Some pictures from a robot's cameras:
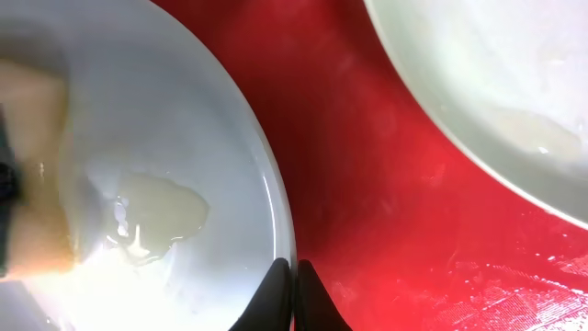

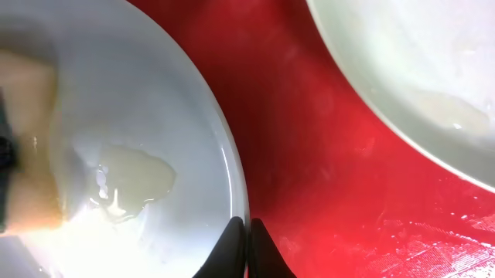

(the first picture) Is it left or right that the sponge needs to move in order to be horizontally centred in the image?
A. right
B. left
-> A
